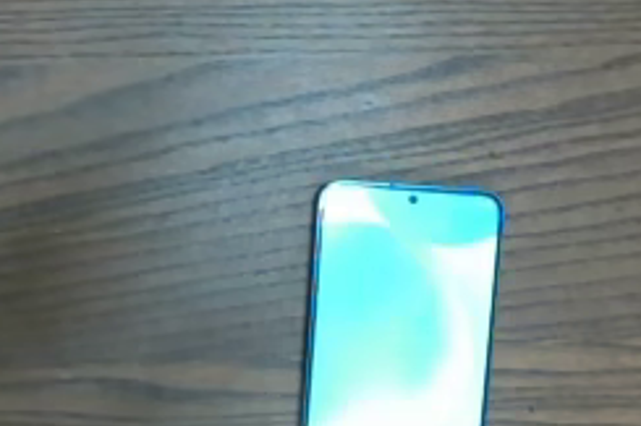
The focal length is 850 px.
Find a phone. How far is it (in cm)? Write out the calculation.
Position in the image: (406, 270)
Edges: (307, 371), (484, 385)
Apparent span = sqrt((484 - 307)^2 + (385 - 371)^2) = 178 px
Actual span: about 7.3 cm
Distance from the camera = focal length * actual span / apparent span = 850 * 7.3 / 178 = 34.9 cm
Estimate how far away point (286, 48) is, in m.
0.337
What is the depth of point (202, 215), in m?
0.340
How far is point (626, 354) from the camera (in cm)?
36.0
